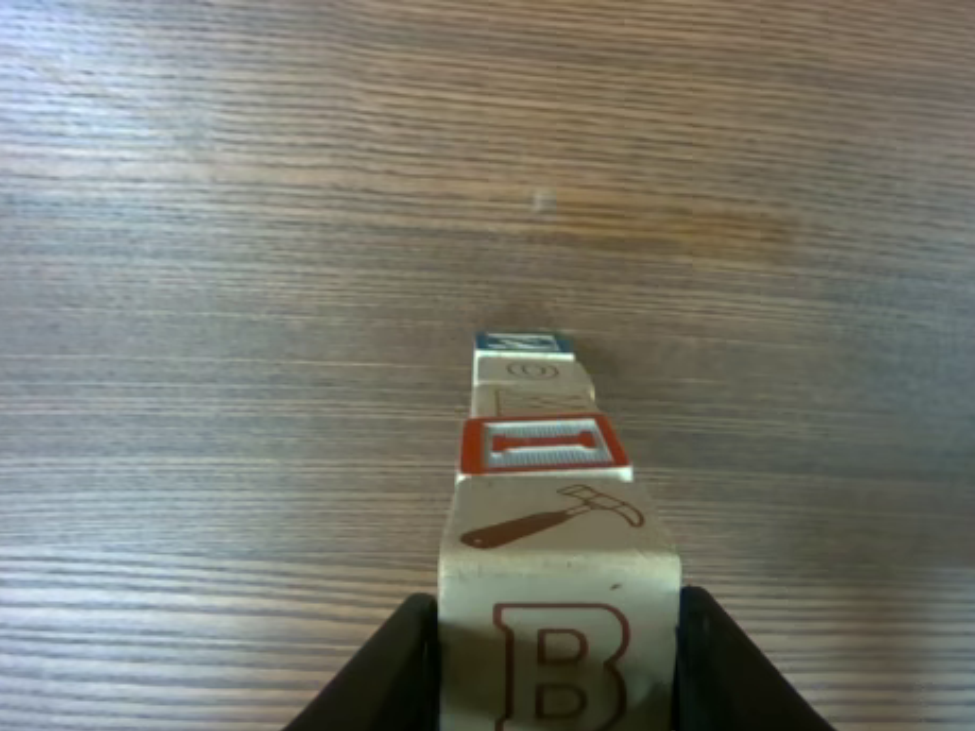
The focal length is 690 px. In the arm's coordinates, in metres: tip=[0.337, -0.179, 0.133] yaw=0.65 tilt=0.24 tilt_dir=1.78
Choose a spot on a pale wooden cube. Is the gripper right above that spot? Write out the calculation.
Pale wooden cube: at (559, 562)
Where the gripper would land: (551, 628)
Offset right in the picture: about 0.001 m
Offset up in the picture: about 0.013 m
Picture right, in the arm's axes = (cos(yaw), sin(yaw)) = (cos(0.65), sin(0.65)) = (0.796, 0.605)
Picture up, in the arm's axes = (-sin(yaw), cos(yaw)) = (-0.605, 0.796)
Move = offset right * picture right + offset up * picture up = 0.001 * (0.796, 0.605) + 0.013 * (-0.605, 0.796) = (-0.007, 0.011) m
Goal = tip + move = (0.337, -0.179) + (-0.007, 0.011) = (0.330, -0.168) m
Length of the move = sqrt((-0.007)^2 + 0.011^2) = 0.013 m
Lined up (within 0.02 m)? 0.013 < 0.02, so yes
